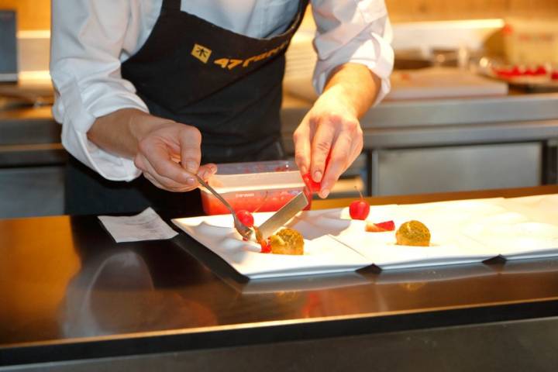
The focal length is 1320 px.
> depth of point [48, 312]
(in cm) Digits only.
159.6
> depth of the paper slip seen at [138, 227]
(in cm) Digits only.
194.8
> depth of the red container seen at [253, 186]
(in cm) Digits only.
194.5
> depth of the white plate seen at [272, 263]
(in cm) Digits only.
168.9
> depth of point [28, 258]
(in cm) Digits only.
180.5
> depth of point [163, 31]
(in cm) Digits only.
223.2
